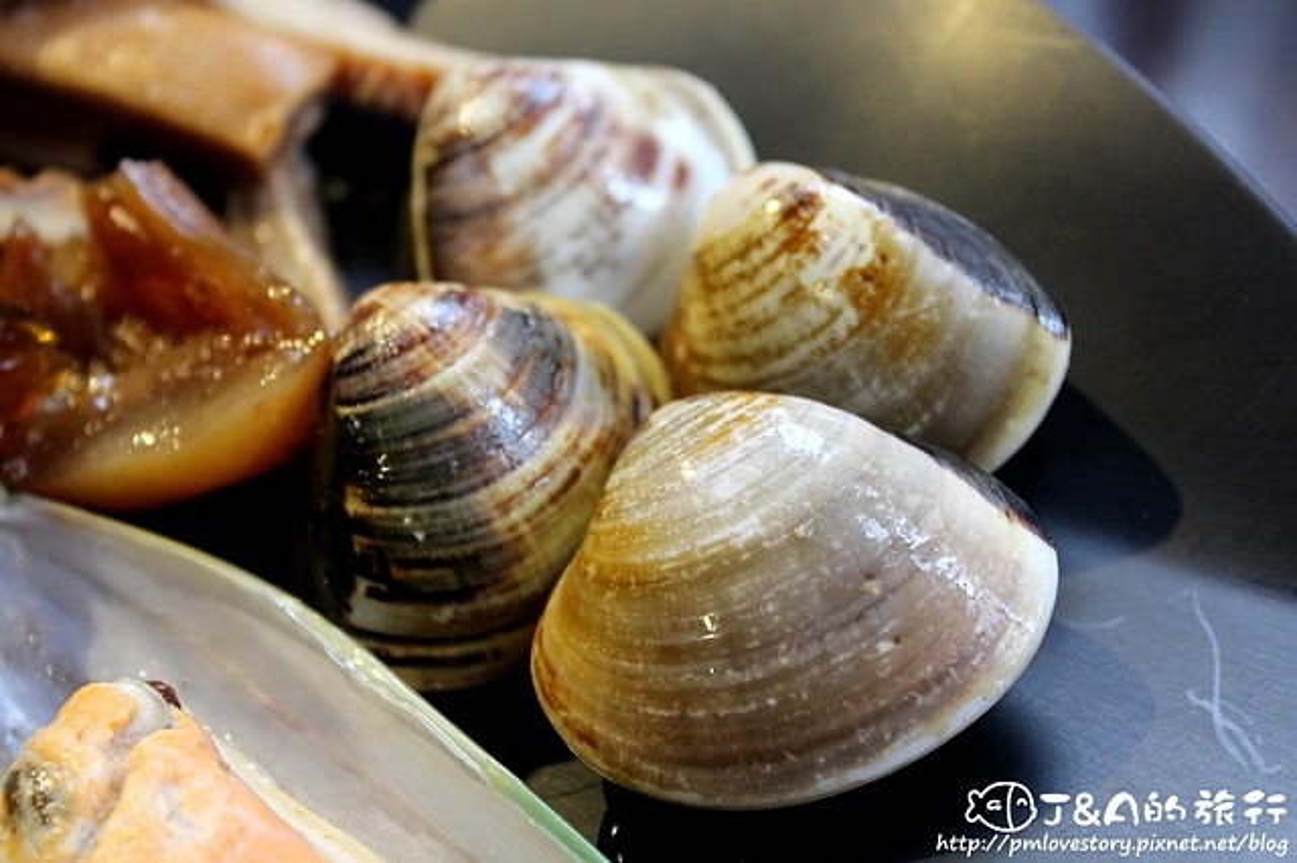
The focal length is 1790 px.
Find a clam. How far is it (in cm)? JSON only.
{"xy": [787, 604], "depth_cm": 14.3}
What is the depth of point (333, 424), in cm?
16.6
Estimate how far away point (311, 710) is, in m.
0.16
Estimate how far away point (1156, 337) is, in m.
0.18
